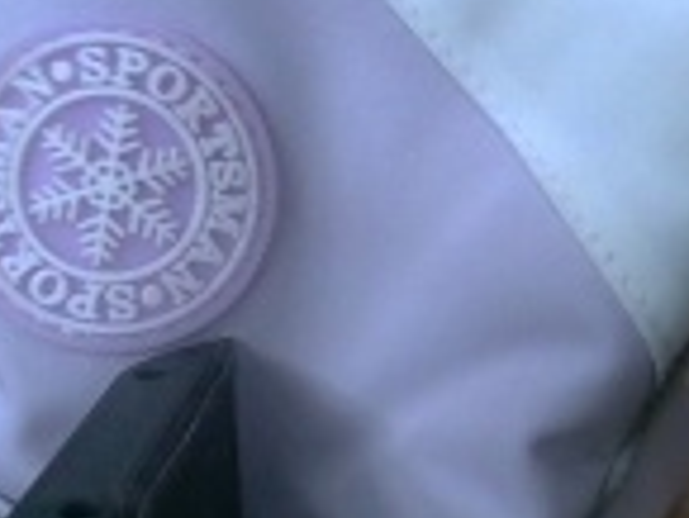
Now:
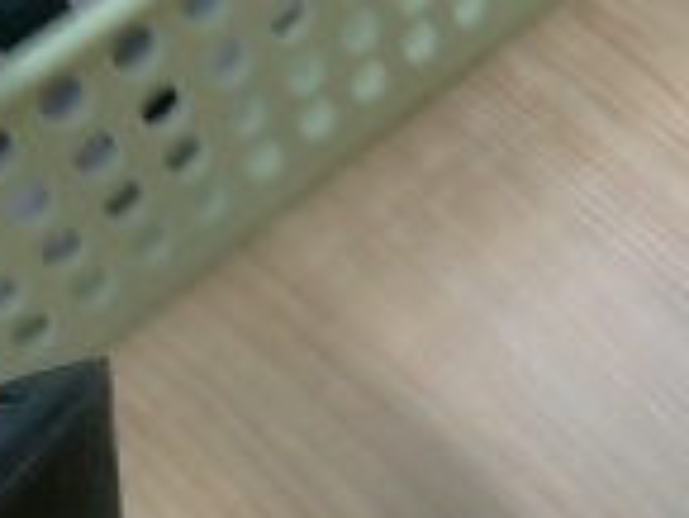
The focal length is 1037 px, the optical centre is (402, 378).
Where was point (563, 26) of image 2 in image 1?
out of view
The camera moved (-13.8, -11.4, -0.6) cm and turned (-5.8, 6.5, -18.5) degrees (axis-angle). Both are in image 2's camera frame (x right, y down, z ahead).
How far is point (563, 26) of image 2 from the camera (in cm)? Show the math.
Match in image 1: out of view, so can't triangulate
Depth ≈ 25.6 cm
